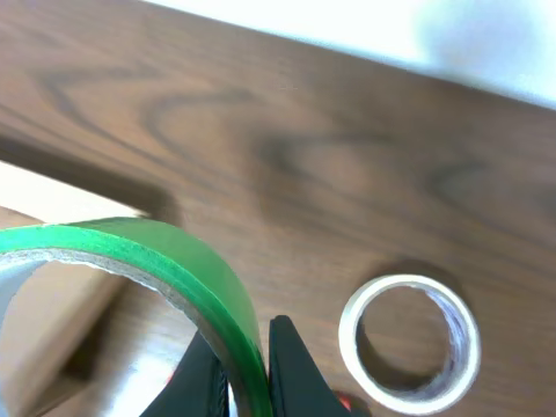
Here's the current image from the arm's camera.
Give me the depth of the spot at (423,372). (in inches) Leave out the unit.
11.2
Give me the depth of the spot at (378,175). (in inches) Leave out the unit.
12.2
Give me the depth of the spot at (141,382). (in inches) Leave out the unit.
10.9
